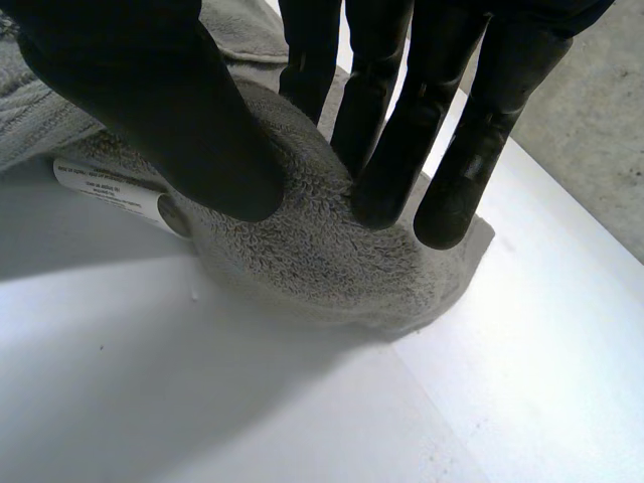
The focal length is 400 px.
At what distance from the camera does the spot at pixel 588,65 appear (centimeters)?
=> 55.4
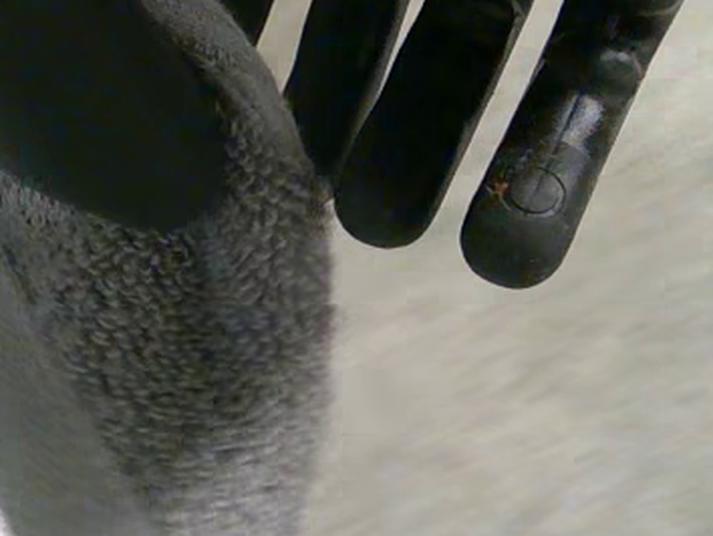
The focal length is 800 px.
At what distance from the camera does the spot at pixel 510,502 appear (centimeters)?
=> 56.5
